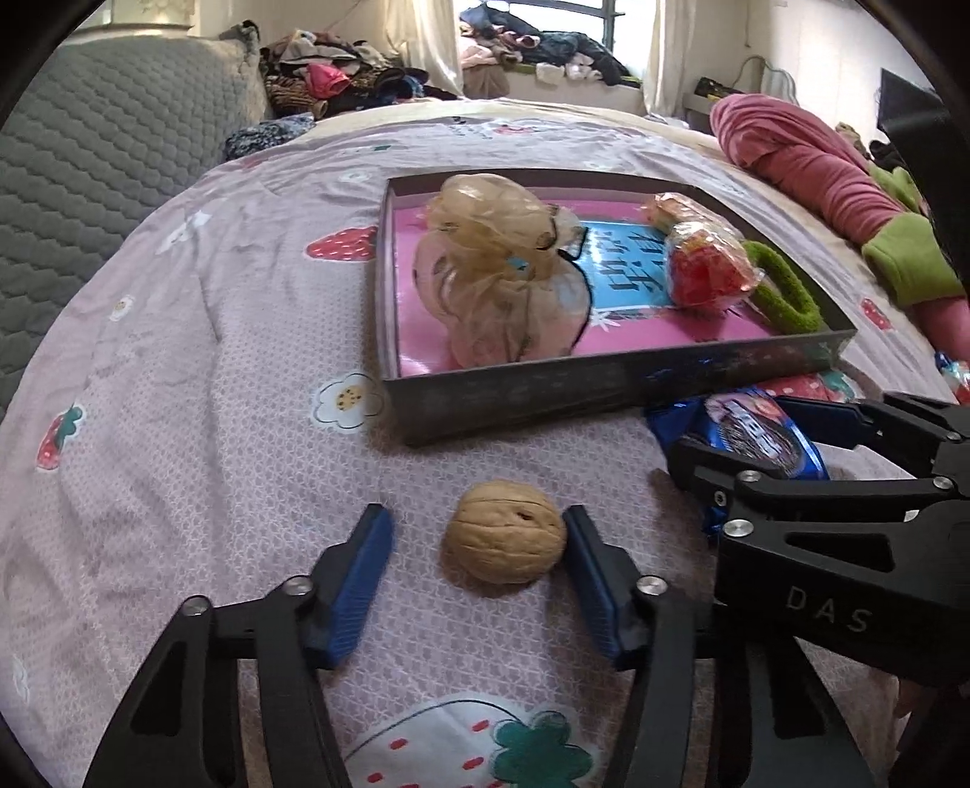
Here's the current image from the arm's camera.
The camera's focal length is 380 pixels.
> which is nearer, the bedspread at 182,376 or the walnut at 502,532
walnut
> What width must the gripper clear to close on the walnut at 502,532, in millimetres? Digits only.
34
> How far are the walnut at 502,532 and the bedspread at 182,376 from each other, in millimetres? Digits only.
188
